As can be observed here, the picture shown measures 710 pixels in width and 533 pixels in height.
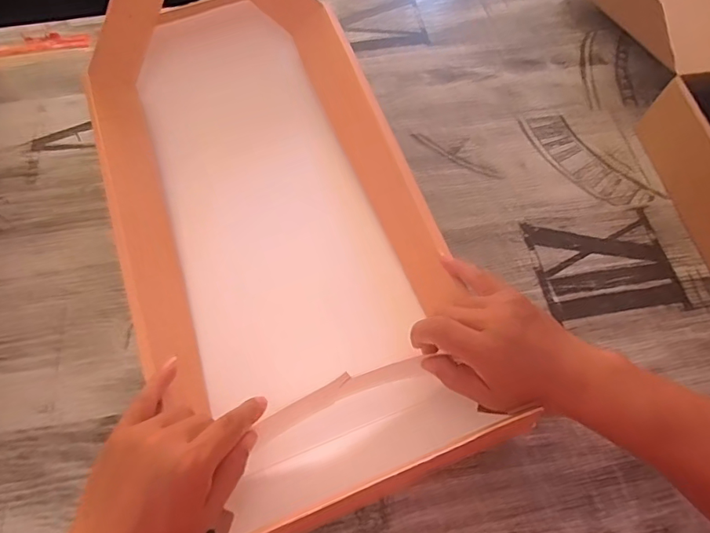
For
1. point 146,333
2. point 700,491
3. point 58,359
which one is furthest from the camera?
point 58,359

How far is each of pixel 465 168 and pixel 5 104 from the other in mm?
597

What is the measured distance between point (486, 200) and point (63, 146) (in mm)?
517

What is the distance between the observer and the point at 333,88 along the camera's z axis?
553mm

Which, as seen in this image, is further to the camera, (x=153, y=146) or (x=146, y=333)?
(x=153, y=146)

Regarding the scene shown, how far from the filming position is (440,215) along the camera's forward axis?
53.5 centimetres

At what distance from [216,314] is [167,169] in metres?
0.18

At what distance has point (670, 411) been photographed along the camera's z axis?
1.145ft

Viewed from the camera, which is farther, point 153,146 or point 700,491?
point 153,146

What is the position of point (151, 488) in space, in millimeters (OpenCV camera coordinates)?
(-134, 144, 319)

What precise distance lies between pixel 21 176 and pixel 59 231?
105mm

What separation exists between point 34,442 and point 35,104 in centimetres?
42.7

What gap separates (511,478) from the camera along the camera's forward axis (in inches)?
16.83

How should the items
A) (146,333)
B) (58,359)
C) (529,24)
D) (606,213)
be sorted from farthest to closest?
(529,24)
(606,213)
(58,359)
(146,333)

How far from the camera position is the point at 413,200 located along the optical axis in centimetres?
47.0

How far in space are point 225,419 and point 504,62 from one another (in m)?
0.56

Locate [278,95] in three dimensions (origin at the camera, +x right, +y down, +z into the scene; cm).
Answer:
(-10.0, -22.3, 60.3)

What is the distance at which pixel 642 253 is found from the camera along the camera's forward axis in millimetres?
517

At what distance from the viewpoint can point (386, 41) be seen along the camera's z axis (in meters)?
0.64

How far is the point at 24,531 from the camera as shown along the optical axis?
40.8 centimetres

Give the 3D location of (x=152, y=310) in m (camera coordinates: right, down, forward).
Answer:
(-0.184, 0.039, 0.432)

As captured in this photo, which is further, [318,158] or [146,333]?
[318,158]

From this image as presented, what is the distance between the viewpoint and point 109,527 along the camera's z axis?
0.31 meters
